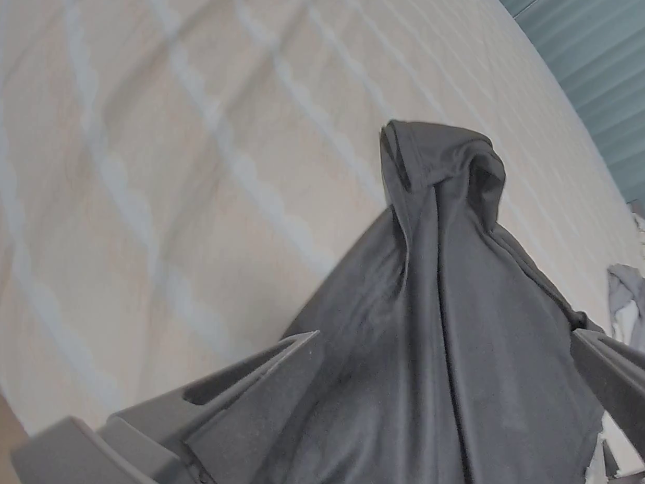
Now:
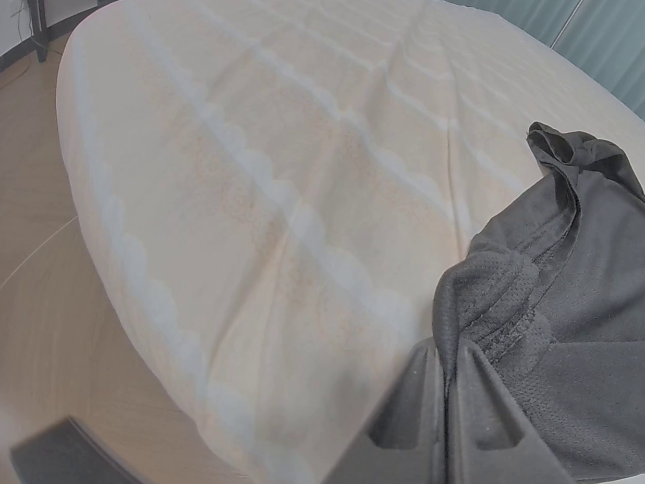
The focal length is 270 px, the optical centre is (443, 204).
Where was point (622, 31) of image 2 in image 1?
[597, 23]
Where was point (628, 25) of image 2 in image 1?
[605, 19]
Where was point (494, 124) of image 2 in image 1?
[303, 109]
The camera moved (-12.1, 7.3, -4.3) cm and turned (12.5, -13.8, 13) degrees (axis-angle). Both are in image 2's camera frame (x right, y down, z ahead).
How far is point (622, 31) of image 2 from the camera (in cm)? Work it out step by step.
Same point in image 1: (597, 23)
Lens distortion: too large to triangulate
Depth ≈ 110.6 cm
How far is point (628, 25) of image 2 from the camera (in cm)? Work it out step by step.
Same point in image 1: (605, 19)
Lens distortion: too large to triangulate
Depth ≈ 107.6 cm
